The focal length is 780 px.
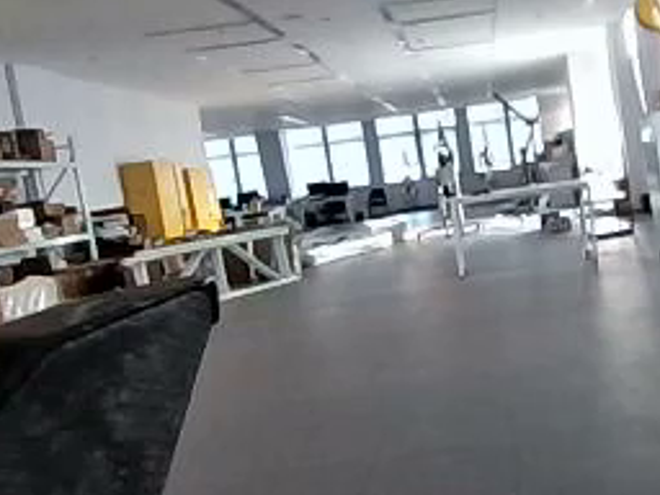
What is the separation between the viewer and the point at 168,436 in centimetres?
9.2

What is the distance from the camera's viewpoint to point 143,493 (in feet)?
0.285

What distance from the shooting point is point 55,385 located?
0.244 ft

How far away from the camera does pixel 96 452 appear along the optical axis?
79mm
